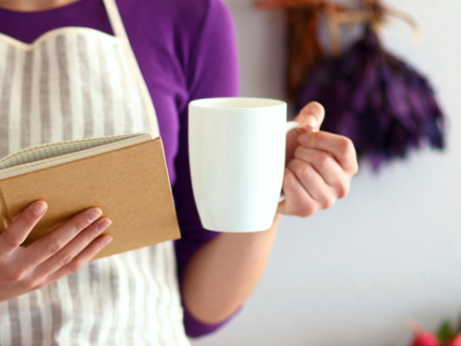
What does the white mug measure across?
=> about 7.0 cm
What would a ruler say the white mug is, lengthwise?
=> about 10.0 cm
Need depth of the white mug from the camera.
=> about 80.9 cm
